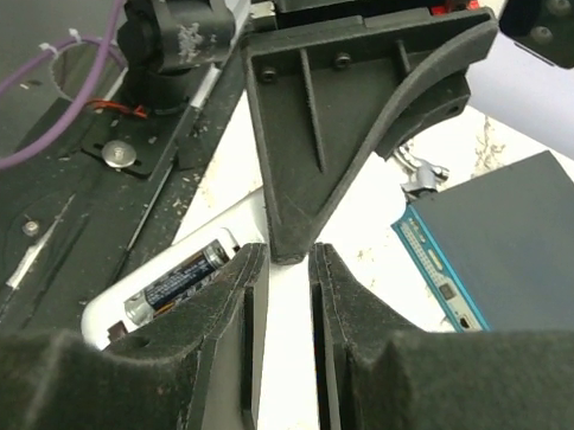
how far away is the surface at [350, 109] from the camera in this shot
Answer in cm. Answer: 18.0 centimeters
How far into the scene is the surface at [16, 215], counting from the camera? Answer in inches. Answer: 15.4 inches
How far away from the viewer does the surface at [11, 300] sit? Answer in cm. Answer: 36.3 centimeters
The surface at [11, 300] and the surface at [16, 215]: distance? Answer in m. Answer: 0.072 meters
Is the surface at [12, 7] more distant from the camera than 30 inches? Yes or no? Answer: No
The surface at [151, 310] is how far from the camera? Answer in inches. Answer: 7.2 inches
